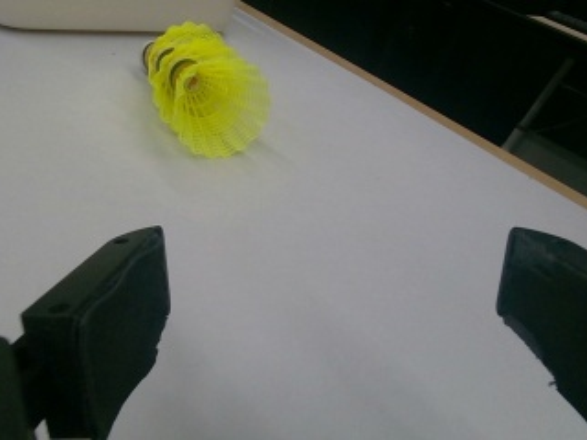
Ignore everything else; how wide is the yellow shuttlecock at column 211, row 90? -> 6.3 cm.
